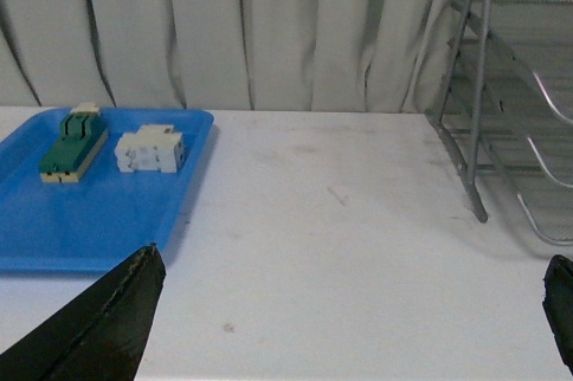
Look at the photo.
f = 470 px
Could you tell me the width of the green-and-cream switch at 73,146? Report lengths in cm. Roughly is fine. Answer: I'd estimate 6 cm.
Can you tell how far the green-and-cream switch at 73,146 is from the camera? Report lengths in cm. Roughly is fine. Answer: Somewhere near 60 cm.
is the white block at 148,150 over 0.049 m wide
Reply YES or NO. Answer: YES
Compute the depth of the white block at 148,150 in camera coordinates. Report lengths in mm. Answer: The depth is 582 mm.
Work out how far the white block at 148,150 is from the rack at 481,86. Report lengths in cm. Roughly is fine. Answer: About 40 cm, straight-line.
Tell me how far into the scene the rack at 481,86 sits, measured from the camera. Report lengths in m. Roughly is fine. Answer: 0.52 m.
